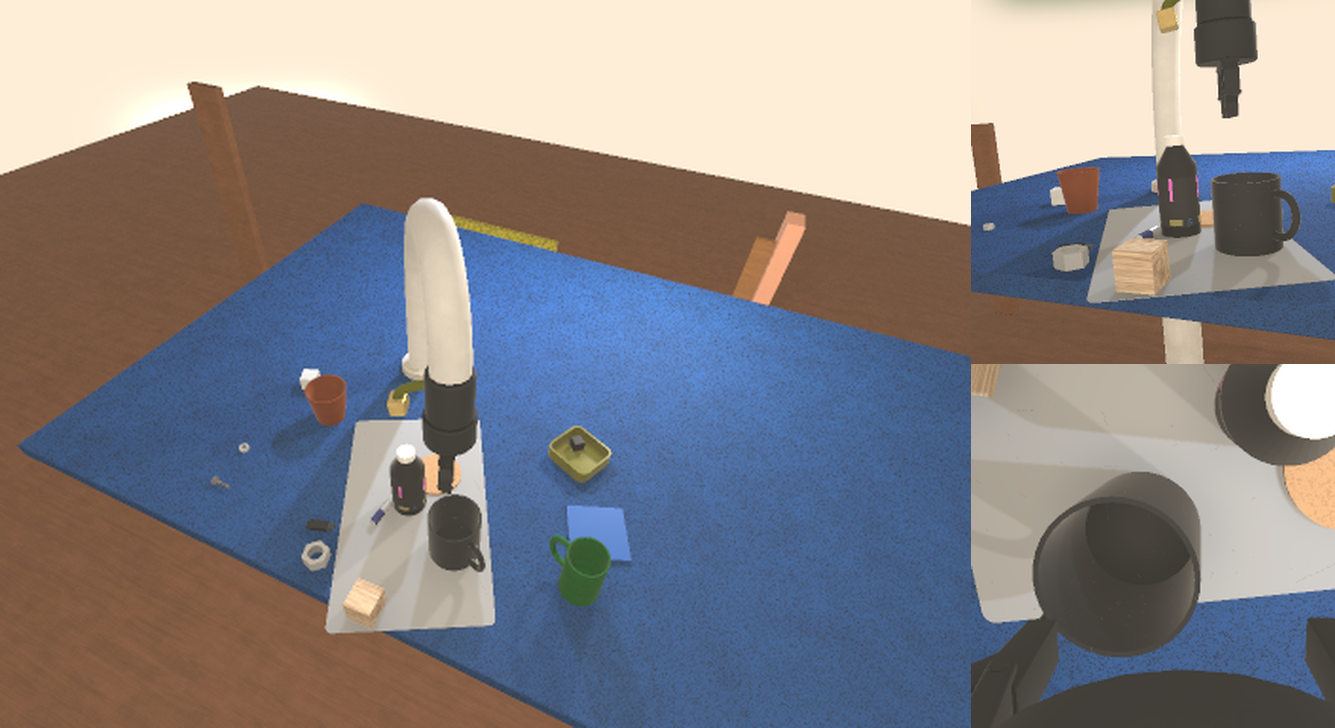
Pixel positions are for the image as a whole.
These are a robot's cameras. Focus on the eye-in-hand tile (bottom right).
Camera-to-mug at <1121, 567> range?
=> around 11.9in
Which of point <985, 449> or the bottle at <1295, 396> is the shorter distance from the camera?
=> the bottle at <1295, 396>
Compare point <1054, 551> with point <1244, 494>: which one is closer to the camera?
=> point <1054, 551>
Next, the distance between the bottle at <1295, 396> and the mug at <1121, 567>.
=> around 7.9in
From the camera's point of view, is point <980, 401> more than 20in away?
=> nope
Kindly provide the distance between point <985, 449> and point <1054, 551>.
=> around 4.4in
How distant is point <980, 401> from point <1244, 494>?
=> around 7.8in
